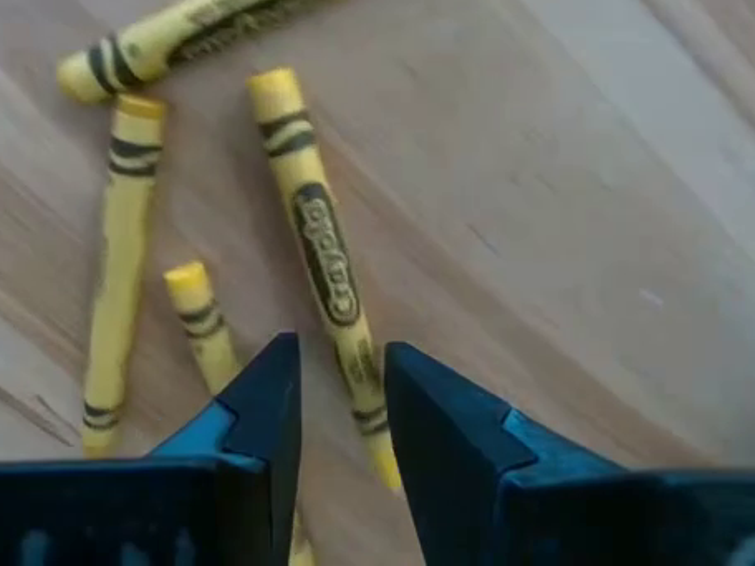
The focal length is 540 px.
- side shift to align with the yellow crayon at column 138, row 111: Left by 4.0 cm
- wrist-cam vertical offset from the gripper's centerline to the yellow crayon at column 138, row 111: Up by 4.8 cm
